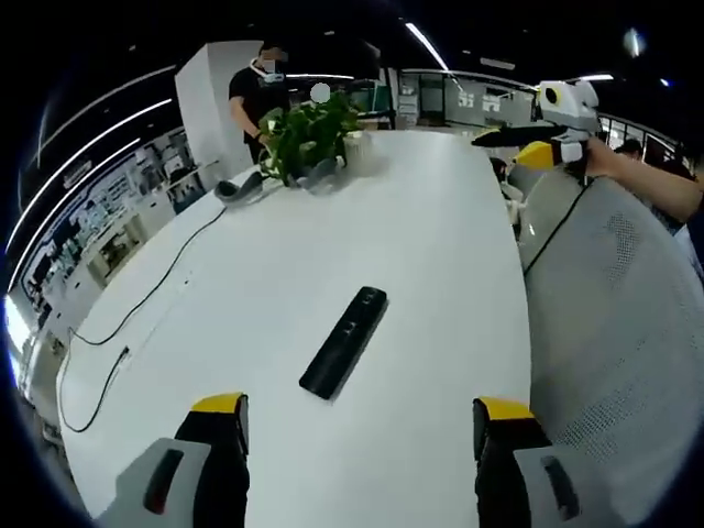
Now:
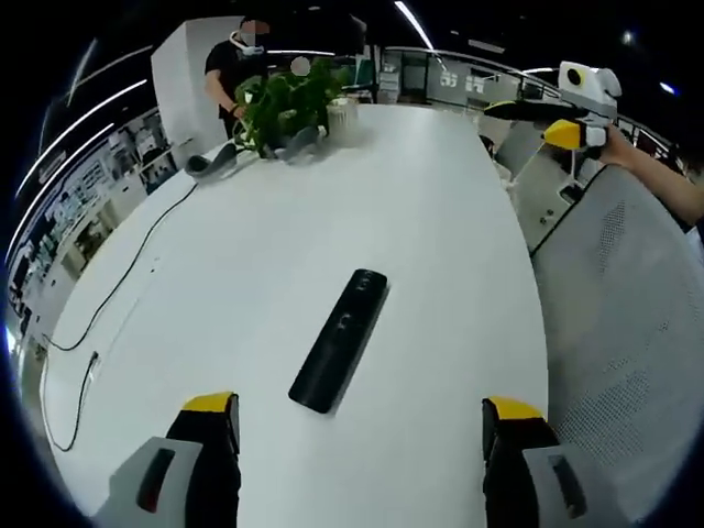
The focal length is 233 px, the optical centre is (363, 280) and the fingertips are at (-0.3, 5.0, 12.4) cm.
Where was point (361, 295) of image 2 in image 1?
[364, 307]
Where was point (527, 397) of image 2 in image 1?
[519, 398]
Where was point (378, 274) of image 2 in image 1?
[380, 290]
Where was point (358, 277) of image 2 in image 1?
[362, 293]
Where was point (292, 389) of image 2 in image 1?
[302, 378]
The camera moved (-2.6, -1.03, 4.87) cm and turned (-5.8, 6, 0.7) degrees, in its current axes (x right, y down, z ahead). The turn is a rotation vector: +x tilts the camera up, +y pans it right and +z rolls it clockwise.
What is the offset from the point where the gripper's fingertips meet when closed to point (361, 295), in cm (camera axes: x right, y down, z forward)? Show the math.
Match in image 1: (364, 307)
Lens distortion: small
Without the rotation = (364, 307) rotated by (5.8, -6, -0.7) degrees = (340, 283)
Shift in x = 340 - 361 = -21 px
Pixels from centre = 340 - 363 = -23 px
Depth = (focal length * move right - pixels from centre * move ahead) / shift = (233 * (-2.6) - (-23) * 4.87) / (-21) = (-605.8 - (-112.01)) / (-21) = -493.79 / (-21) = 23.5 cm
Right of the camera = (x - centre x) * depth / focal length = (361 - 363) * 23.5 / 233 = -0.2 cm
Down from the camera = (y - centre y) * depth / focal length = (295 - 280) * 23.5 / 233 = 1.5 cm
From the fingertips = (right, down, depth) - fingertips = (-0.2, 1.5, 23.5) - (-0.3, 5.0, 12.4) = (0.1, -3.5, 11.1) cm
Between the fingers? no
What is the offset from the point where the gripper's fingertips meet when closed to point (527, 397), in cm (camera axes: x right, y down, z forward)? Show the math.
Match in image 1: (519, 398)
Lens distortion: too large to triangulate
Estimated depth ≈ 17.4 cm
Right of the camera ≈ 17.0 cm
Down from the camera ≈ 12.1 cm
From the fingertips = (right, down, depth) - fingertips = (17.0, 12.1, 17.4) - (-0.3, 5.0, 12.4) = (17.3, 7.1, 5.0) cm
Between the fingers? no
